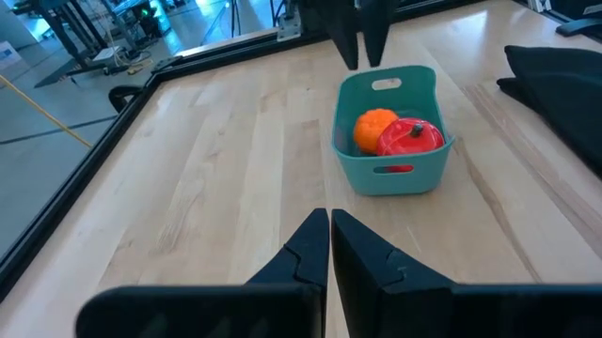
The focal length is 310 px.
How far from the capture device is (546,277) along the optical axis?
20.4 cm

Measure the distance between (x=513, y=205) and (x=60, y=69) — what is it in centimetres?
463.2

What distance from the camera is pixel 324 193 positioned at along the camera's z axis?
309 mm

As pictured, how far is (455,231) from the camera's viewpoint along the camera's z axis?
0.803 feet

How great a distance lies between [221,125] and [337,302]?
1.061 feet

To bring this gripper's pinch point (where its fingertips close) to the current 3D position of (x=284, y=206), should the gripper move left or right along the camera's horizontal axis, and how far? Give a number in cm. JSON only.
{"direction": "left", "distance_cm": 2.9}

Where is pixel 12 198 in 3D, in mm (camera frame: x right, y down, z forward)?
(-1856, 167, 1926)

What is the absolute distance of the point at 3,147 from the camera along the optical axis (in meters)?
2.55

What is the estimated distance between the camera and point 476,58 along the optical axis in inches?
16.60

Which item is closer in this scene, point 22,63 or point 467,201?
point 467,201

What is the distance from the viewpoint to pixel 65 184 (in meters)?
0.42

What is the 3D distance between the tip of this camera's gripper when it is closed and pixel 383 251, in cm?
3.8

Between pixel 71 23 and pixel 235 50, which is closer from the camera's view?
pixel 235 50

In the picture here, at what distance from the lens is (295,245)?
0.250 ft

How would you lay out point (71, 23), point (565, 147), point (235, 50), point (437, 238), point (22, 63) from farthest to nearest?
point (22, 63)
point (71, 23)
point (235, 50)
point (565, 147)
point (437, 238)

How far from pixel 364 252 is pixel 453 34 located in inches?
20.99

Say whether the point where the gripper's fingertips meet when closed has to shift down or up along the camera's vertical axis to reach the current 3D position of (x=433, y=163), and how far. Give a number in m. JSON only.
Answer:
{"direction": "up", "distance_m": 0.026}

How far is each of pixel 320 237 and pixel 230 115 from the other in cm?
42.4

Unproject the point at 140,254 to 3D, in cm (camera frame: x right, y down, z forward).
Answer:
(-16.6, 8.4, 30.9)

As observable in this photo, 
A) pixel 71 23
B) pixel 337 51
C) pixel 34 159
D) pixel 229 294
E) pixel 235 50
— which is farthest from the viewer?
pixel 71 23

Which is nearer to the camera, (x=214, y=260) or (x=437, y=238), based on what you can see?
(x=437, y=238)

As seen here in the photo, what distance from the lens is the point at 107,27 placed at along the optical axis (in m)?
3.39

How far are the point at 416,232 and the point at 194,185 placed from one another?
0.848 feet

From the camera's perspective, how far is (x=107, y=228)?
0.35 meters

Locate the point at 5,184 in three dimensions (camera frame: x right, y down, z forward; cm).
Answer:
(-205.8, 8.3, 208.3)

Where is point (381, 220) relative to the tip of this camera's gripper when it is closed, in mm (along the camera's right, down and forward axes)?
(59, 23, 160)

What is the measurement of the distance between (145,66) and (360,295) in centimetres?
371.5
